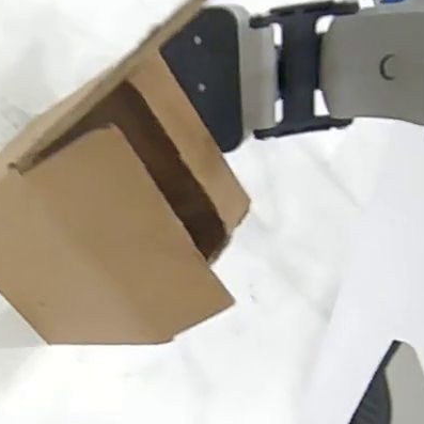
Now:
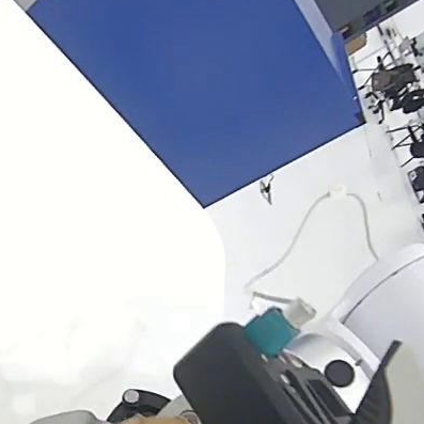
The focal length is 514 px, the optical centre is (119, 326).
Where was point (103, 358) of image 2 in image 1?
hidden
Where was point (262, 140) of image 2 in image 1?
out of view
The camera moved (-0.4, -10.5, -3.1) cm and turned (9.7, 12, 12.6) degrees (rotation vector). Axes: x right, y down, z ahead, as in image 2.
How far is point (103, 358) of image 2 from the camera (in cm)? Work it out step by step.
In image 1: hidden, so can't triangulate
Estimated depth ≈ 40.6 cm
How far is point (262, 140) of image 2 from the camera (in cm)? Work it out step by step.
In image 1: out of view, so can't triangulate
Estimated depth ≈ 110.6 cm
